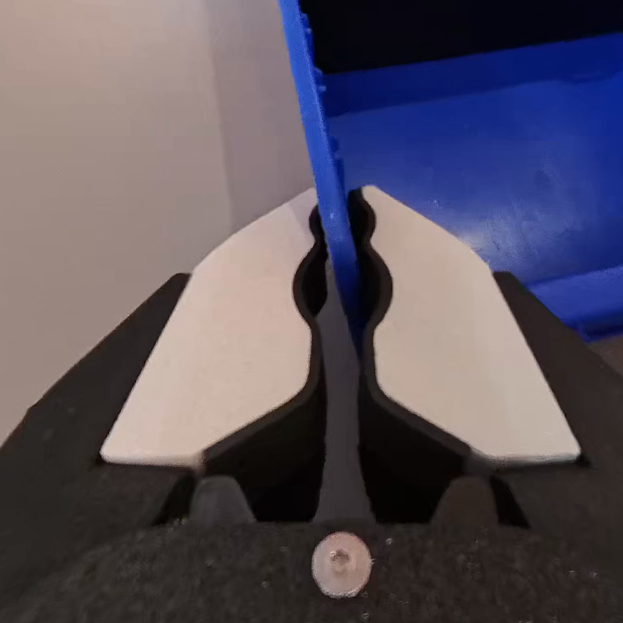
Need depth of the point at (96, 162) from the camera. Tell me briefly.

The distance from the camera to the point at (96, 162) is 8.6 in.

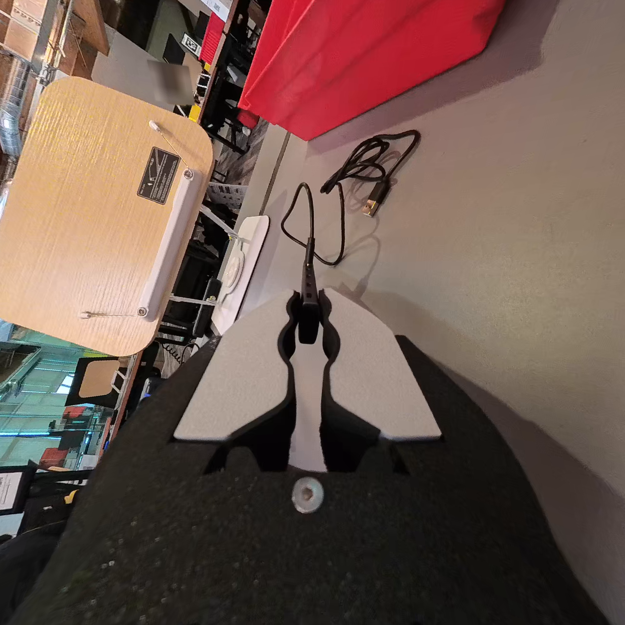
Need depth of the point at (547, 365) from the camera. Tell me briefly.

The distance from the camera to the point at (547, 365) is 4.4 in.

